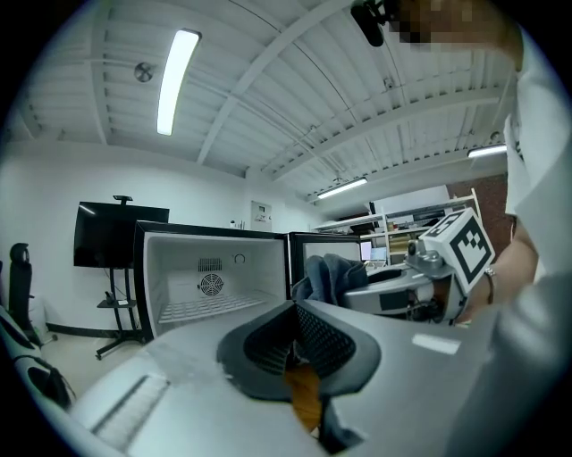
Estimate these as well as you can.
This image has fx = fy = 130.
extra depth of the surface at (304, 175) over the surface at (411, 282) = 2.8 metres.
extra depth of the surface at (339, 177) over the surface at (298, 128) = 1.1 metres.
extra depth of the surface at (347, 153) over the surface at (289, 236) = 1.8 metres.
